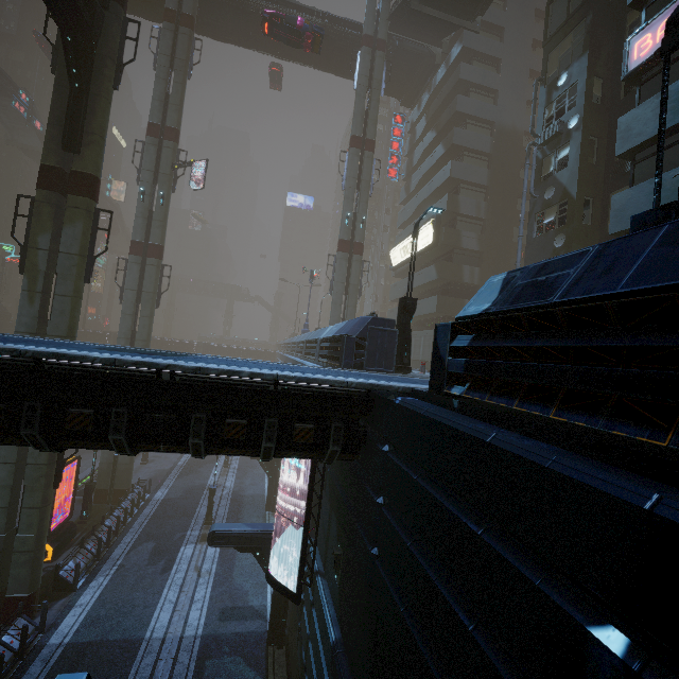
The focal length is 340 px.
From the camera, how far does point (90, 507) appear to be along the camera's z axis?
868 inches

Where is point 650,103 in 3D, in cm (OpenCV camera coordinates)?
(1080, -819, 1177)

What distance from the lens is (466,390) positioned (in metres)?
4.77

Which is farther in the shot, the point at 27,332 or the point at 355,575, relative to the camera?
the point at 27,332

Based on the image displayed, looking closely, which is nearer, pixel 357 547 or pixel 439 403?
pixel 439 403

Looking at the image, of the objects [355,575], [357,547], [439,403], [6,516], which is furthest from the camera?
[6,516]

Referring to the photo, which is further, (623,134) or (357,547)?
(623,134)

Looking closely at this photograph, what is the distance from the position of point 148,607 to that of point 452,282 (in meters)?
29.5

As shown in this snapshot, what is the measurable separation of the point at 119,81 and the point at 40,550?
20936mm

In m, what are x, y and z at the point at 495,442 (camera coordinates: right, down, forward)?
(1.58, 1.04, 3.42)

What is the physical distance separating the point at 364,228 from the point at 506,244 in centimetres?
1325

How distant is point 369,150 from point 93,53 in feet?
65.0

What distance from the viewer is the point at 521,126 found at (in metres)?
31.4

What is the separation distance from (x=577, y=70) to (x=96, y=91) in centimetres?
2284

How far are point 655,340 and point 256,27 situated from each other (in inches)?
1622

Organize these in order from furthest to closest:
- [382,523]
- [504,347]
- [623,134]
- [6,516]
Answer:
[6,516] → [623,134] → [382,523] → [504,347]

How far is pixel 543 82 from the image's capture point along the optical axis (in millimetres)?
19109

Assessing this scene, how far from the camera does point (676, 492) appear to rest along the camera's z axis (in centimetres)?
216

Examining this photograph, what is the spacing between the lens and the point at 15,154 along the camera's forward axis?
61.0 m

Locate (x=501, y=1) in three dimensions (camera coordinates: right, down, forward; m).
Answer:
(15.16, -31.66, 31.81)

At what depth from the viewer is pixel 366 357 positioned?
12305 millimetres

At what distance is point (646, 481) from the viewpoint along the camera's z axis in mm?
2361

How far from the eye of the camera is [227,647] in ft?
46.2
